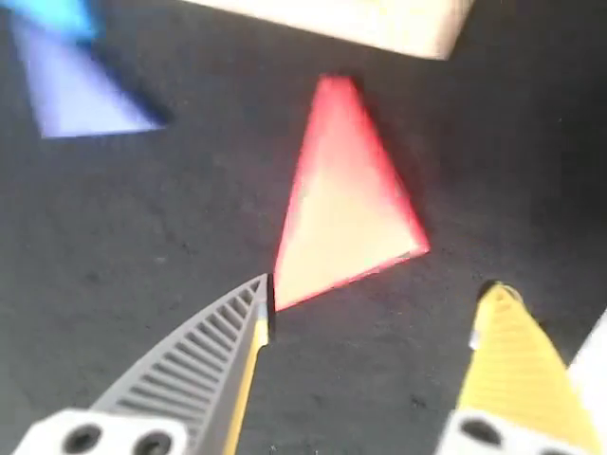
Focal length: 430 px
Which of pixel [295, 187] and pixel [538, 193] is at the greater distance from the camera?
Pixel [295, 187].

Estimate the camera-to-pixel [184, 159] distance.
185 millimetres.

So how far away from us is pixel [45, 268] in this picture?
232 millimetres.

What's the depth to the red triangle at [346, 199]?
164 millimetres.

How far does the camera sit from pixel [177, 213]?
195 millimetres.

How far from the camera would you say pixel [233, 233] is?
190 millimetres.

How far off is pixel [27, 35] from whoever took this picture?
184 millimetres.

